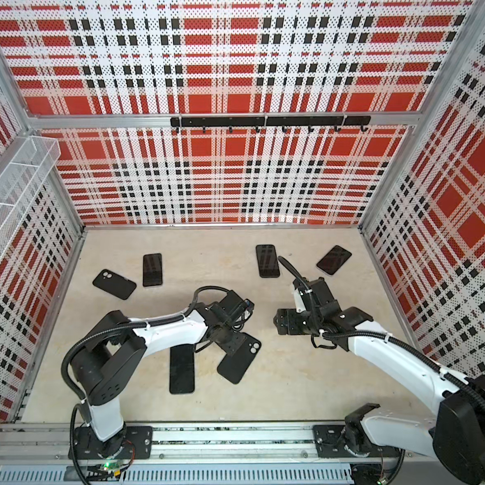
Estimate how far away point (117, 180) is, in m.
1.11
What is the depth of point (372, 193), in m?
1.15
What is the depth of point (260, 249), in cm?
113.2
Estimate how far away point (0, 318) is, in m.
0.81
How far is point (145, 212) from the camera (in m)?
1.25
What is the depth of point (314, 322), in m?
0.69
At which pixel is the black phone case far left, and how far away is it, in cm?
(109, 281), 106.7 cm
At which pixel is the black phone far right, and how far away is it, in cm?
(338, 257), 116.0 cm
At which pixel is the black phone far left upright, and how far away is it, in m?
(153, 273), 1.078 m
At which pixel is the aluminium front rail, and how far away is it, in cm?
(31, 442), 76.4 cm
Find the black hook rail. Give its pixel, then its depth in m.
(176, 122), 0.891 m
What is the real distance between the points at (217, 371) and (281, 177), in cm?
71.7
